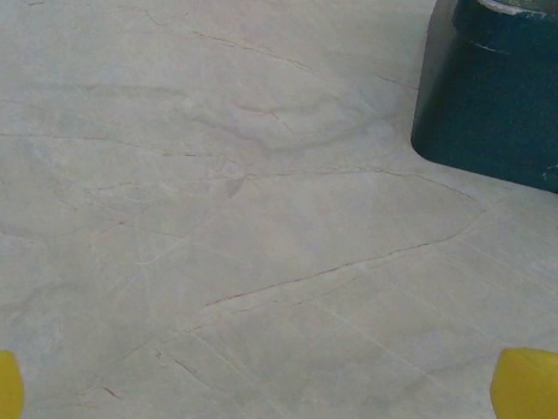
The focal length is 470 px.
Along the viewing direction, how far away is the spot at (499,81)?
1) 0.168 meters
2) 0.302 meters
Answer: 1) 0.168 meters
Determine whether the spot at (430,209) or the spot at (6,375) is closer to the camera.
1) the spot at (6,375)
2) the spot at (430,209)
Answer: 1) the spot at (6,375)
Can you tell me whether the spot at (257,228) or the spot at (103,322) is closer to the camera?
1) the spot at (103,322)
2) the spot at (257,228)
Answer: 1) the spot at (103,322)
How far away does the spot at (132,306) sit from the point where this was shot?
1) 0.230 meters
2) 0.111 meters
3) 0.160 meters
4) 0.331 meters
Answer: 3) 0.160 meters
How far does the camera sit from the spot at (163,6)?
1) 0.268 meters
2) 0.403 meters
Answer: 1) 0.268 meters
